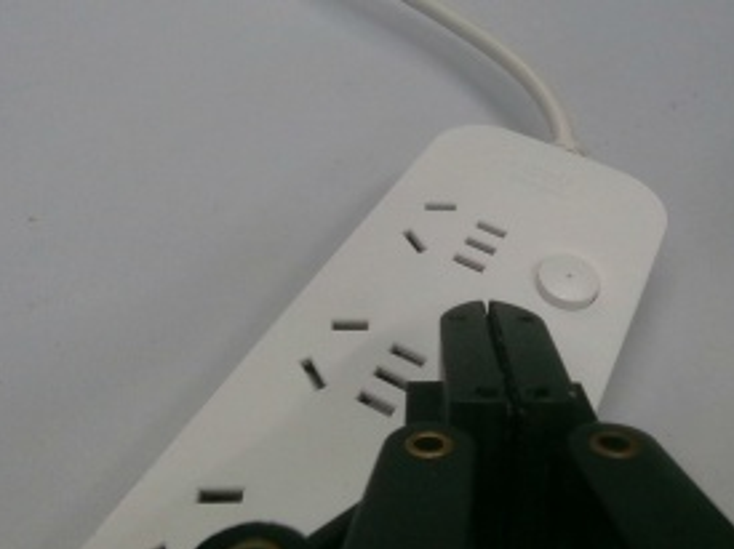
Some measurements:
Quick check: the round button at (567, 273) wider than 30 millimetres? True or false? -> False
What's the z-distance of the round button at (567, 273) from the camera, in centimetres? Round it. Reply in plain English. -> Measured from the camera, the round button at (567, 273) is 13 centimetres away.
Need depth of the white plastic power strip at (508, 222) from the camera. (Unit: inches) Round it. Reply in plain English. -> In this image, the depth of the white plastic power strip at (508, 222) is roughly 6 inches.
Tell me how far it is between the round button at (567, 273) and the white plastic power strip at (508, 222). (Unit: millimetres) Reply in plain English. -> The round button at (567, 273) and the white plastic power strip at (508, 222) are 21 millimetres apart.
